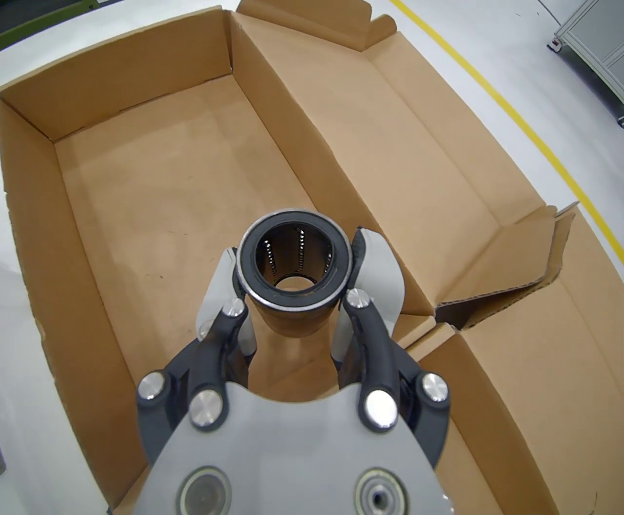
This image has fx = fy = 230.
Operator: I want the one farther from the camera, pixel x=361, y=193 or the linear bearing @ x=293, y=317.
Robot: pixel x=361, y=193
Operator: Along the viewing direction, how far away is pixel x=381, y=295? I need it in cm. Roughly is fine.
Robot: around 10 centimeters
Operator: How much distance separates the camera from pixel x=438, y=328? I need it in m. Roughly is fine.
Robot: around 0.14 meters
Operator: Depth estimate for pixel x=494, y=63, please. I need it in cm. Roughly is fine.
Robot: around 136 centimeters
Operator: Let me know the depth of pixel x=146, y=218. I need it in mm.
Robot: around 212 millimeters
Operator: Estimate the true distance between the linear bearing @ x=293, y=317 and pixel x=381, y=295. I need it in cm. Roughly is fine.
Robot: around 4 centimeters
